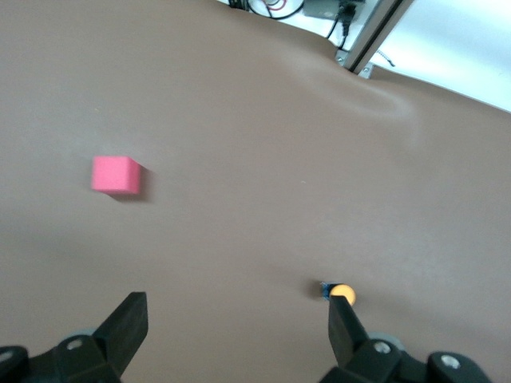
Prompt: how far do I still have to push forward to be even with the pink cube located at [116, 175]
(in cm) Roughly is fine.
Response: roughly 37 centimetres

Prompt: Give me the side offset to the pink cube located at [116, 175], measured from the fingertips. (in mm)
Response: left: 234 millimetres

